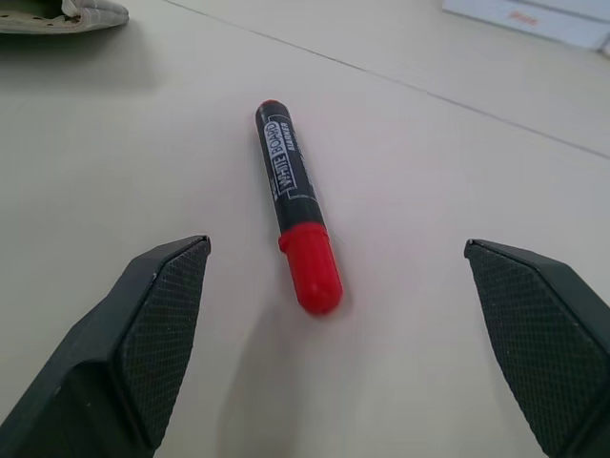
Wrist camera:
**Question:** How far away does the red marker sit from the point where this was shot, in cm? A rough figure will do.
**Answer:** 13

